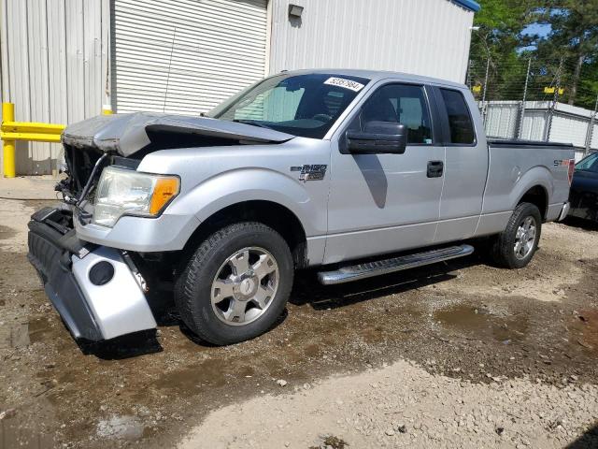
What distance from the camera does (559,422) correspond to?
9.80 ft

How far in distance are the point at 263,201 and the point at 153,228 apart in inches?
31.5

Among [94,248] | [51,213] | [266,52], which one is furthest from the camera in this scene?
[266,52]

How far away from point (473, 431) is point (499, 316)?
202cm

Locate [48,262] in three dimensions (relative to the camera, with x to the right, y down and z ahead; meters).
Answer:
(-1.67, 0.25, 3.49)

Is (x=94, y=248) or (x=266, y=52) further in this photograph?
(x=266, y=52)

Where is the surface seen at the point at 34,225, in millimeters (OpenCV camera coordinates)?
(-1992, 11, 3955)

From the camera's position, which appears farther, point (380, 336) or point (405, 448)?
point (380, 336)

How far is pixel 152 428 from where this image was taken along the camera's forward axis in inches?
105

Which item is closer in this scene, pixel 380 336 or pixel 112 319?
pixel 112 319

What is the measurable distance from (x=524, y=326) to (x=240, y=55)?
8.70 m

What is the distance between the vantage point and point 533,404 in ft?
10.4

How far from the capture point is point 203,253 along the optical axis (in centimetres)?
329

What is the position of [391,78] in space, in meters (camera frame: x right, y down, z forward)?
(0.77, -1.22, 4.38)

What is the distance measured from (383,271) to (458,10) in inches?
544

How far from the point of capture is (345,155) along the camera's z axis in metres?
3.87

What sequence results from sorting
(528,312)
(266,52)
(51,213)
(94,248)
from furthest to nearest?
(266,52)
(528,312)
(51,213)
(94,248)

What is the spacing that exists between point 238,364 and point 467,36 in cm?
1555

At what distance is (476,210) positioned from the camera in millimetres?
5230

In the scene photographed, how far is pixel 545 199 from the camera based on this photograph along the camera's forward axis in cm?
625

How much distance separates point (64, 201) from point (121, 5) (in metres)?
6.82

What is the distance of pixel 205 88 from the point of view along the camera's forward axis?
10953mm

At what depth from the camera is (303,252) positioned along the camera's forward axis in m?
3.84
